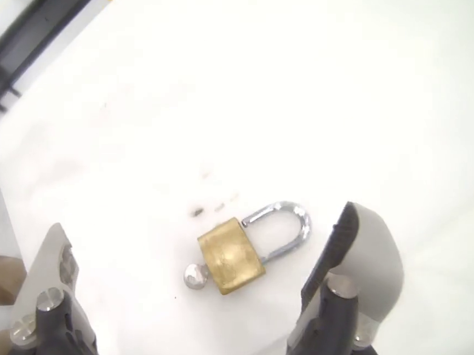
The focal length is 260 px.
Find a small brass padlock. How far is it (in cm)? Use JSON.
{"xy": [229, 255], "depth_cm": 16.7}
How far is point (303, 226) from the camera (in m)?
0.18
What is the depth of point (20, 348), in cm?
7.3
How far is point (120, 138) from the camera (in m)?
0.27
